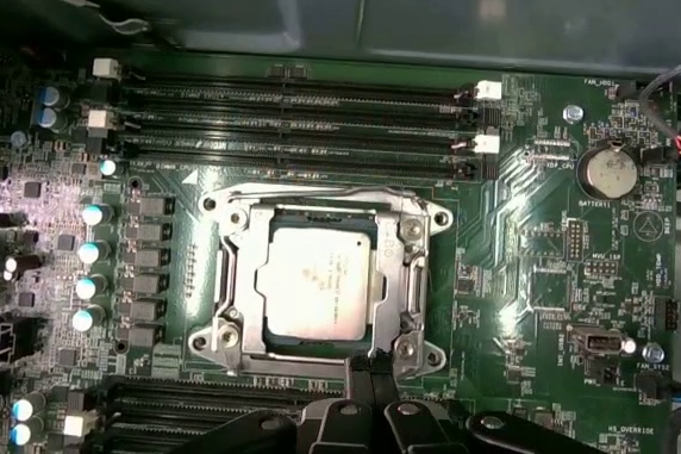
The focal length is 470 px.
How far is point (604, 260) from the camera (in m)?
0.190
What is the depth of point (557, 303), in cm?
18.9
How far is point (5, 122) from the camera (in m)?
0.196
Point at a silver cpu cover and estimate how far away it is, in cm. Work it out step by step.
Pixel: (314, 281)
Opposite edges: (218, 276), (425, 285)
Size in the image = √((425 − 218)² + (285 − 276)²) = 207 px
Physical size ≈ 8.2 cm
Distance = focal length × physical size / size in the image = 470 × 8.2 / 207 = 18.6 cm
